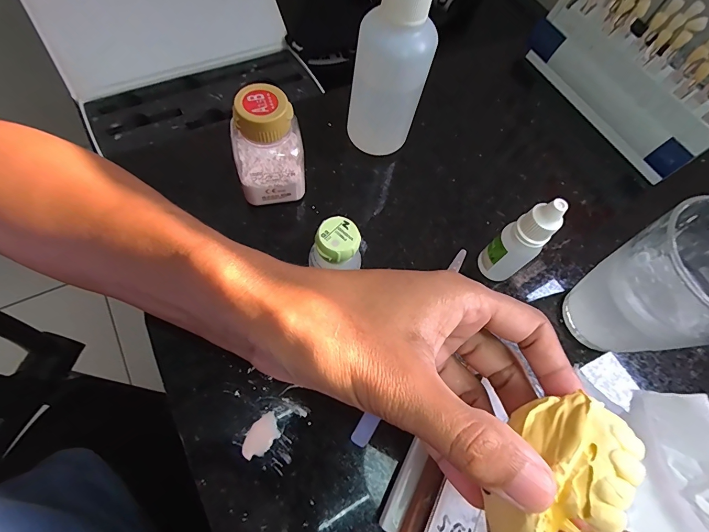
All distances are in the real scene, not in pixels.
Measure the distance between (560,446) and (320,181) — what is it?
0.212m

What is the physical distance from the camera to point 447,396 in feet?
0.388

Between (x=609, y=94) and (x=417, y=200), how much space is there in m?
0.196

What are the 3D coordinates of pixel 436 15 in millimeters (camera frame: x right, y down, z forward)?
(102, -311, 450)

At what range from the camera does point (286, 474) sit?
0.624ft

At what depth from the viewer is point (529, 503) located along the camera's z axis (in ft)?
0.361

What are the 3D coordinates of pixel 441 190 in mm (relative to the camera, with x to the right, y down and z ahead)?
(67, -58, 277)

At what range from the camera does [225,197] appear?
0.257m

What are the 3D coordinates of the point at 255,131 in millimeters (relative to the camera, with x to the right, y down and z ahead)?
(-55, -74, 199)

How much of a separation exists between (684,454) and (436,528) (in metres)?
0.118

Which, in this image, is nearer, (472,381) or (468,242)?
(472,381)

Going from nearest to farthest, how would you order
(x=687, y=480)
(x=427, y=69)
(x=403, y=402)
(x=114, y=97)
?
(x=403, y=402)
(x=687, y=480)
(x=427, y=69)
(x=114, y=97)

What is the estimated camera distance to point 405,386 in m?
0.118

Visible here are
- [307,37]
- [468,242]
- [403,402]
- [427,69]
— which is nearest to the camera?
[403,402]

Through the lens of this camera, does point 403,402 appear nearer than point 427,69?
Yes

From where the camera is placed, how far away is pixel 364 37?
217 millimetres

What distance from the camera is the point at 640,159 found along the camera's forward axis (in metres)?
0.302

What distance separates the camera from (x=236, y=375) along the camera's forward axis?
20.7 cm

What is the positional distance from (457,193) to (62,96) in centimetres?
33.6

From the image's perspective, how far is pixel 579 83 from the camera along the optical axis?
0.319 meters

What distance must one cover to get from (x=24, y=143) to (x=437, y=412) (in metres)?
0.249

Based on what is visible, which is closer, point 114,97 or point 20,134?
point 20,134

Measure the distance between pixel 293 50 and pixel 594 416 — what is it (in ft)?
1.324
